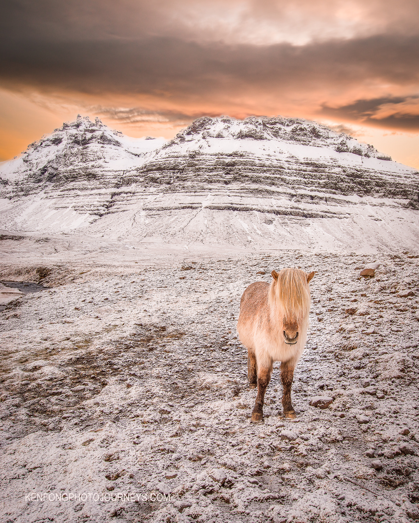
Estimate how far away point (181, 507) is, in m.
3.088
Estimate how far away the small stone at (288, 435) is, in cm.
410.5
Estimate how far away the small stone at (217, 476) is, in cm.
346.7
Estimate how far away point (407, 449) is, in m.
3.623
